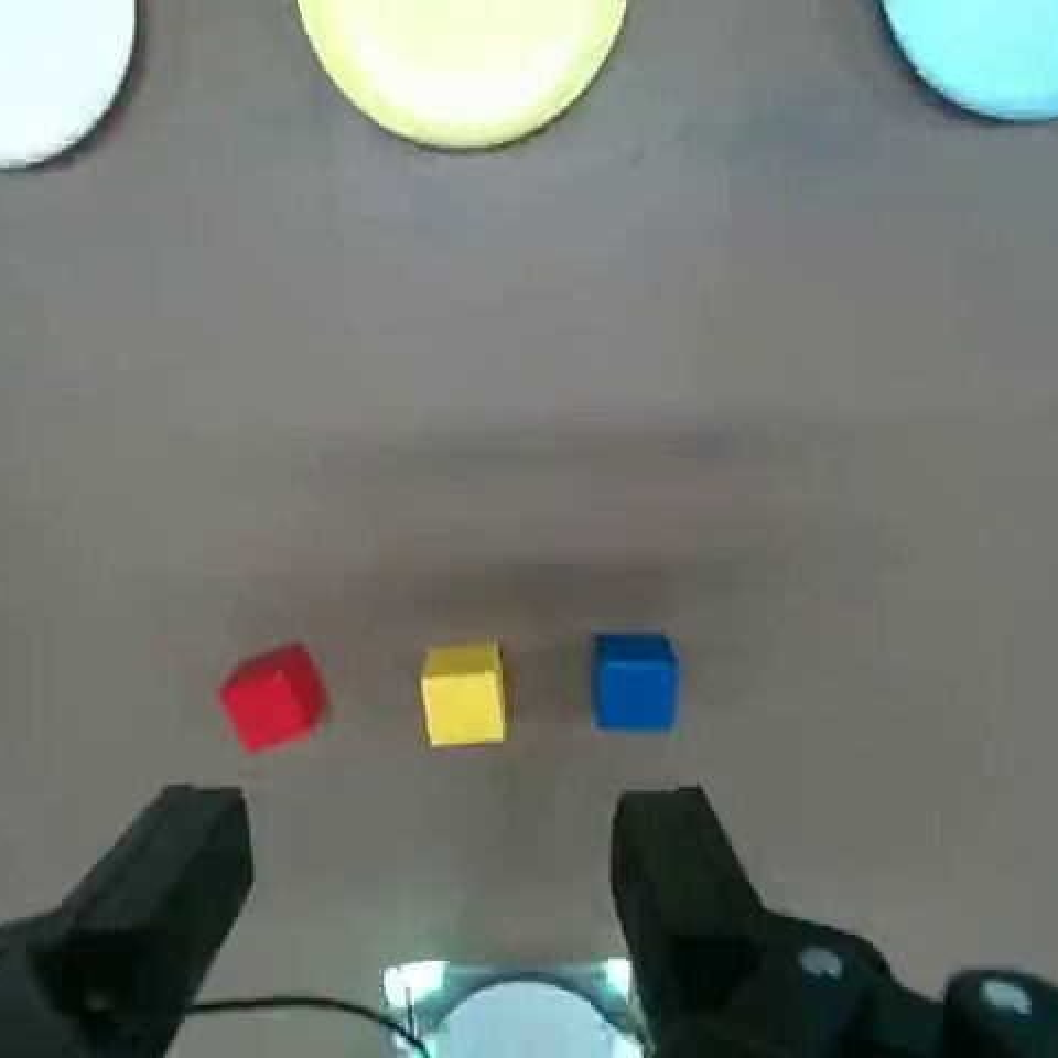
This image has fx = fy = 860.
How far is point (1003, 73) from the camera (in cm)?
47.3
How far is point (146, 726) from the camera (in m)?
0.62
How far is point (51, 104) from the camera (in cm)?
49.5
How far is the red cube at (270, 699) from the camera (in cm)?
57.3
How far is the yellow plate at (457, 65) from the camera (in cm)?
48.4
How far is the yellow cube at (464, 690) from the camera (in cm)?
57.0
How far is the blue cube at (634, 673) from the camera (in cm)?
57.6
